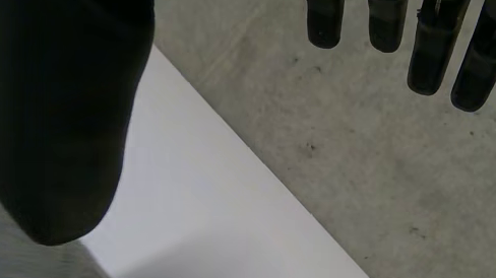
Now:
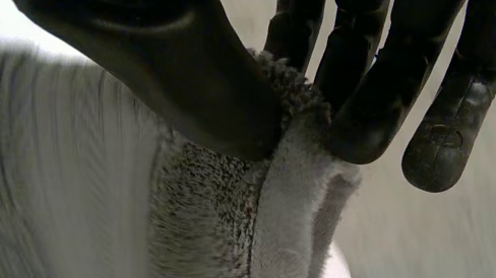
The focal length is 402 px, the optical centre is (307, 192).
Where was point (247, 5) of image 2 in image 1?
[310, 136]
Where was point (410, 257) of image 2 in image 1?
out of view
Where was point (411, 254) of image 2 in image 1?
out of view
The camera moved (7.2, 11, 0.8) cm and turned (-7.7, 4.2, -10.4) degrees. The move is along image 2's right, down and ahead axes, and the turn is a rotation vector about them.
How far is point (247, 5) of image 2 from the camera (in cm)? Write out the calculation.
In image 1: (310, 136)
Lens distortion: small
Without the rotation = (310, 136) rotated by (7.7, -4.2, 10.4) degrees = (296, 79)
Shift in y = 79 - 5 = 74 px
Pixels from centre = 79 - 192 = -113 px
Depth = (focal length × move down - pixels from centre × move ahead) / shift = (402 × 11 - (-113) × 0.8) / 74 = (4422 - (-90.4)) / 74 = 4512.4 / 74 = 61.0 cm
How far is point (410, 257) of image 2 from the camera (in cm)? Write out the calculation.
In image 1: out of view, so can't triangulate
Depth by eye ≈ 65.0 cm
